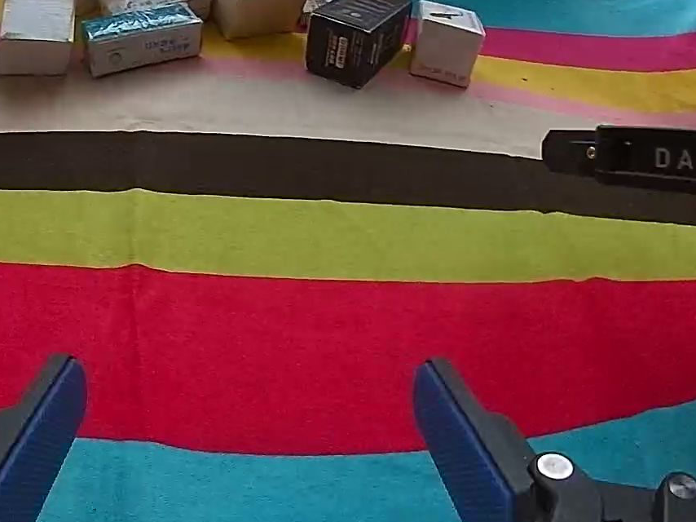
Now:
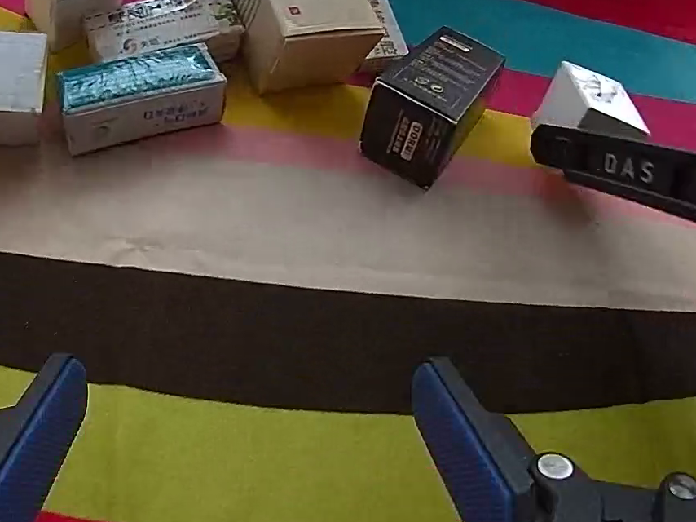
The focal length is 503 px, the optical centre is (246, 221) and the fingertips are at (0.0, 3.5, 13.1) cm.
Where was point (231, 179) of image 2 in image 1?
[210, 88]
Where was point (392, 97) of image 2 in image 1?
[323, 22]
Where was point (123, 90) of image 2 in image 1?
[130, 28]
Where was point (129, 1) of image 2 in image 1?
out of view
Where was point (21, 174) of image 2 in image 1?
[54, 92]
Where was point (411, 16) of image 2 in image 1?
out of view
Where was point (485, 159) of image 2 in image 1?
[403, 72]
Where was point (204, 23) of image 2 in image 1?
out of view
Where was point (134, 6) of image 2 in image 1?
out of view
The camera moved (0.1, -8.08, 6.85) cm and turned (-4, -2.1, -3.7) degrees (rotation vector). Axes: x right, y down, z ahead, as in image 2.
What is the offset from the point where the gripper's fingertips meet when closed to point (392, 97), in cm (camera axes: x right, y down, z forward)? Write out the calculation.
Match in image 1: (323, 22)
Lens distortion: too large to triangulate
Depth by eye: about 19.4 cm
Right of the camera: about 5.9 cm
Down from the camera: about -5.0 cm
Offset = (right, down, depth) - fingertips = (5.9, -5.0, 19.4) - (0.0, 3.5, 13.1) = (5.9, -8.5, 6.3) cm
If I closed now, would that point be between the fingertips? no
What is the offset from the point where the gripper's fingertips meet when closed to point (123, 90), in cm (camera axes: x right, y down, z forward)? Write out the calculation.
Match in image 1: (130, 28)
Lens distortion: too large to triangulate
Depth by eye: about 19.6 cm
Right of the camera: about -5.0 cm
Down from the camera: about -5.3 cm
Offset = (right, down, depth) - fingertips = (-5.0, -5.3, 19.6) - (0.0, 3.5, 13.1) = (-5.0, -8.8, 6.5) cm
If I closed now, would that point be between the fingertips? no
